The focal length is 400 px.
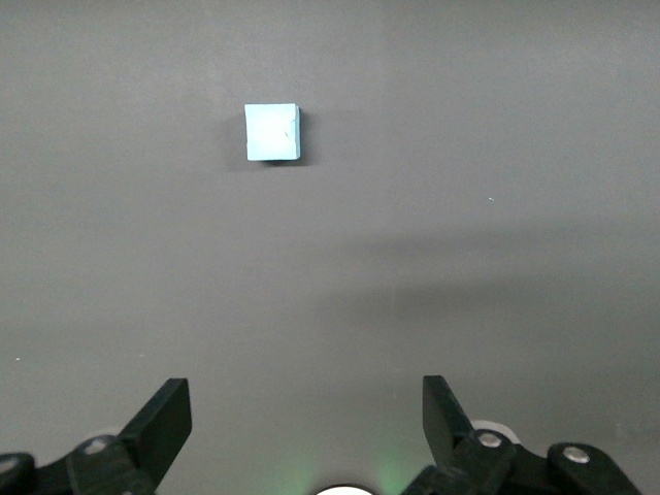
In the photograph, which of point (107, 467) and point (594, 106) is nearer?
point (107, 467)

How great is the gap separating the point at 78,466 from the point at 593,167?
2.019 feet

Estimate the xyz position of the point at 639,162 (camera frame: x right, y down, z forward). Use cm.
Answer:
(40.7, -11.9, 52.6)

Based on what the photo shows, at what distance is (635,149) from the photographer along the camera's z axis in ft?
1.711

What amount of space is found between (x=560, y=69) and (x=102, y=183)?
60.8 cm

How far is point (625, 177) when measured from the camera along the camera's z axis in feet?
1.743

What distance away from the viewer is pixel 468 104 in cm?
50.5

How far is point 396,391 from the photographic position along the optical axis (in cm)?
61.4

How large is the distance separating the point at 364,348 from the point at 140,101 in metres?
0.451

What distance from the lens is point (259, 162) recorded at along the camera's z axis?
52.3 cm

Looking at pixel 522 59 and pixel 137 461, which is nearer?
pixel 137 461

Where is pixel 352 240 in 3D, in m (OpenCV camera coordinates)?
(0.026, -0.015, 0.551)

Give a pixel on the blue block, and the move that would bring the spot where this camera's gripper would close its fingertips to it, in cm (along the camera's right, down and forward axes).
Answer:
(273, 132), offset (-5.9, -20.1, 30.1)

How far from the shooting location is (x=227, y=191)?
0.533 m

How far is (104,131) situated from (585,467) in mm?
585

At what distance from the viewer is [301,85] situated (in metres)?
0.499

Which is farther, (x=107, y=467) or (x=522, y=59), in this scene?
(x=522, y=59)

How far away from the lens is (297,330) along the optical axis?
1.923ft
